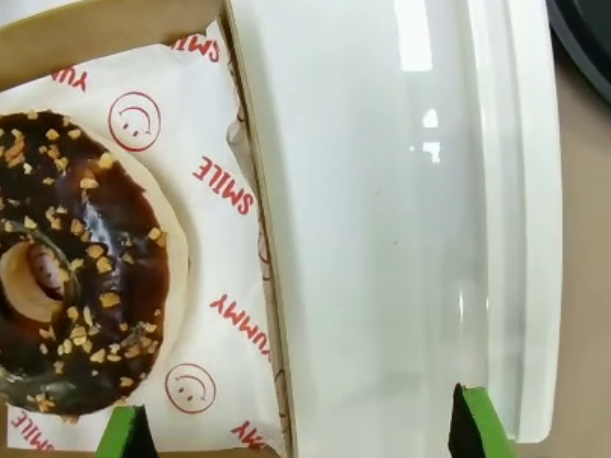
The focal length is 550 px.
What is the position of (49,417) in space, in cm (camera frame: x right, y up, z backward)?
(-9.5, -7.1, -18.1)

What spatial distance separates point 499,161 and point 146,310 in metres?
0.096

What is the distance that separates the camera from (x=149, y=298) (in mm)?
137

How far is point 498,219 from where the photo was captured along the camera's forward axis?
0.431 ft

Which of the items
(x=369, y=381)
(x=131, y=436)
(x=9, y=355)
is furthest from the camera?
(x=369, y=381)

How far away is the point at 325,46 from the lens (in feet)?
0.470

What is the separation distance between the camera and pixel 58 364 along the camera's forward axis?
0.459 feet

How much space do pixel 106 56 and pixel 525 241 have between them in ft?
0.416

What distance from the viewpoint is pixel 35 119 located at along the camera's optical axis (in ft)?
0.451

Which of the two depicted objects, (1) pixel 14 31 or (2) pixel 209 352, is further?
(2) pixel 209 352

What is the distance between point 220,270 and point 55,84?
3.07 inches

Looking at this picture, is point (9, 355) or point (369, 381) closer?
point (9, 355)

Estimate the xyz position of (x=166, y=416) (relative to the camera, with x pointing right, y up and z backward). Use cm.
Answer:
(-4.8, -6.5, -17.9)

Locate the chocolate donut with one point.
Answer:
(49, 279)

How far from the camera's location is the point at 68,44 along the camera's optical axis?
14.0cm

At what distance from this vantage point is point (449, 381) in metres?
0.162

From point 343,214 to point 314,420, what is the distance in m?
0.070

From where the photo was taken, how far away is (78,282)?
0.133 metres
